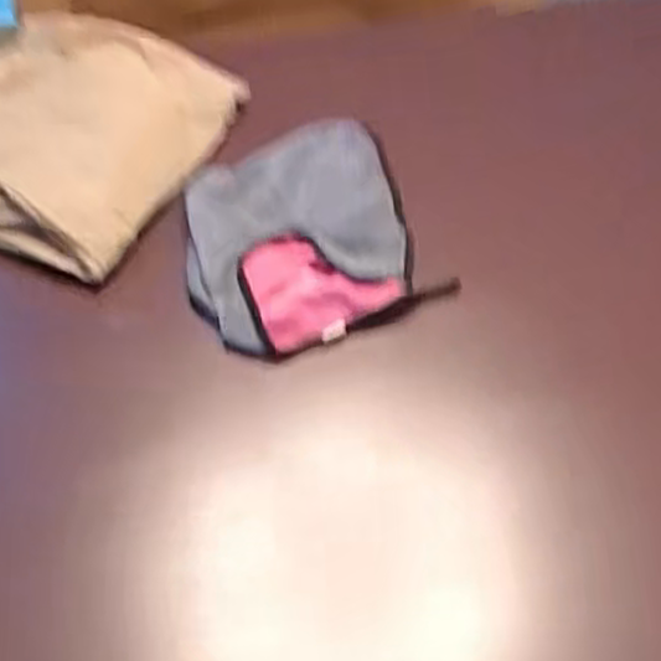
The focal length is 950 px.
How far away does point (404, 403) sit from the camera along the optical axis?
73.0cm

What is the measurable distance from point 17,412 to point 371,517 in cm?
28.4

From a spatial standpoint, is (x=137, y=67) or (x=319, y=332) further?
(x=137, y=67)

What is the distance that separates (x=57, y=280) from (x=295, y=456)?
10.71 inches

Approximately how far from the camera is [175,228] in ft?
2.684

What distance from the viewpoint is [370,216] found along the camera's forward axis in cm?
86.4

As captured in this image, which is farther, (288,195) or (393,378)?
(288,195)

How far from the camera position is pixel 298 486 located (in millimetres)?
675

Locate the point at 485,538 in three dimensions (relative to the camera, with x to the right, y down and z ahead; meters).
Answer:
(0.111, 0.149, 0.682)

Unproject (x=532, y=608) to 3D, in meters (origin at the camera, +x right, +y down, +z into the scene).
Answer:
(0.142, 0.196, 0.669)

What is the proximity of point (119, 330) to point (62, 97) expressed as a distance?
28.1cm

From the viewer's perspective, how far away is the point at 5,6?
2.034 m

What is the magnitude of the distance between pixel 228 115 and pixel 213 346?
26.9cm

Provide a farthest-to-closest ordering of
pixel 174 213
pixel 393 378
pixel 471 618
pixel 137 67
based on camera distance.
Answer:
pixel 137 67 > pixel 174 213 > pixel 393 378 > pixel 471 618

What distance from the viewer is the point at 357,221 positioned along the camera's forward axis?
858 millimetres

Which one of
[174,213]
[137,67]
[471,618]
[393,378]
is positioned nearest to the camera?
[471,618]

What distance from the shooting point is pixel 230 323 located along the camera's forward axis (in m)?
0.767

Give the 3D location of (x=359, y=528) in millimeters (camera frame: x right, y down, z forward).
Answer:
(20, 140, 668)

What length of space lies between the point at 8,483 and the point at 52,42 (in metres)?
0.475

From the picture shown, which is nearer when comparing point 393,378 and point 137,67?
point 393,378

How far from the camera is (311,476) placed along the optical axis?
0.680 metres

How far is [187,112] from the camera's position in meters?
0.928

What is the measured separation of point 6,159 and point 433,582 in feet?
1.764
